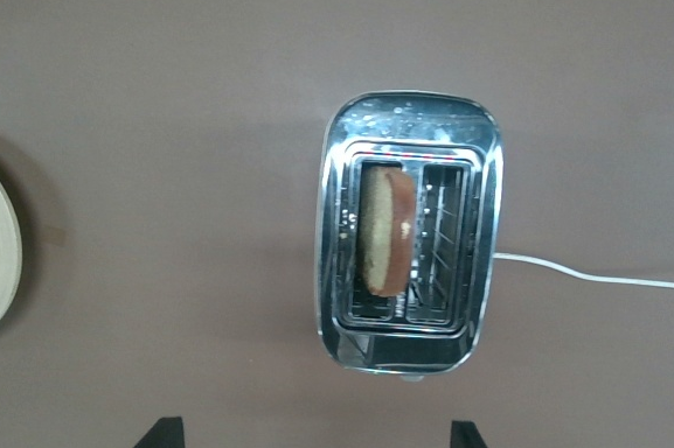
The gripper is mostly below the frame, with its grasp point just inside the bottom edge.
Prompt: Gripper-frame vertical error to the bread at [389, 230] (centimetres)? Use a full sentence.
Response: In the gripper's frame, the bread at [389, 230] sits relative to its pointing line, up or down, at 6.6 cm up.

Prompt: how far in front of the tool tip is the bread at [389, 230], along the approach
[centimetres] Use a full sentence.
Response: In the gripper's forward direction, the gap from the tips to the bread at [389, 230] measures 18.7 cm.

Prompt: From the jaws, how far left or right is the bread at [389, 230] (centimetres)? Use a full sentence.
Response: Measured sideways from the fingers, the position of the bread at [389, 230] is 4.1 cm right.

